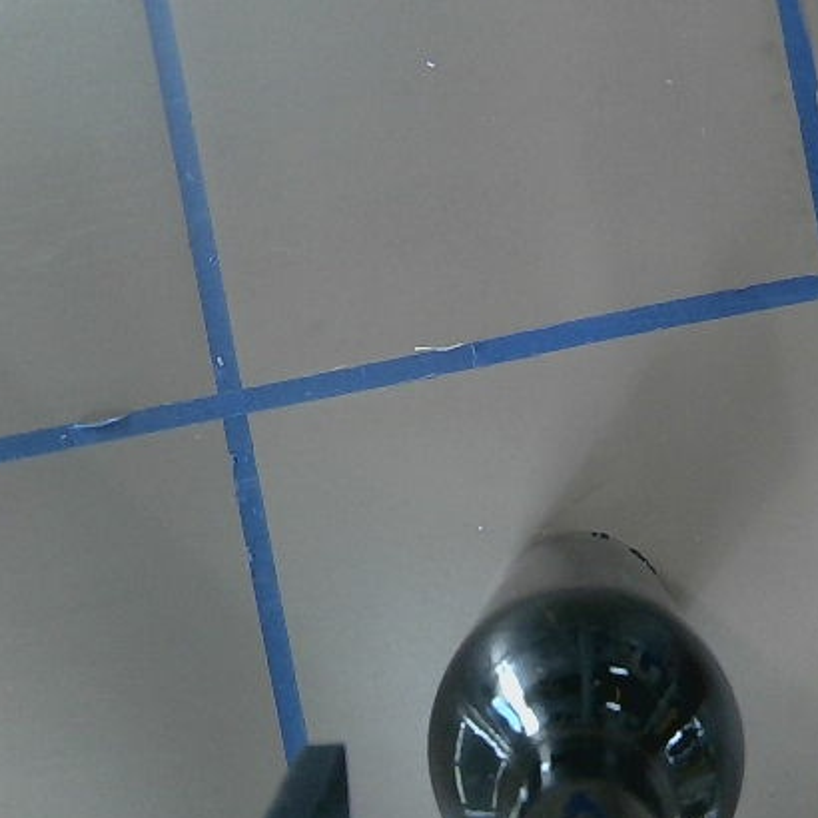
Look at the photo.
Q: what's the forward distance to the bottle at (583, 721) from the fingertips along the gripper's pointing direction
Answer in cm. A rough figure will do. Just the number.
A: 3
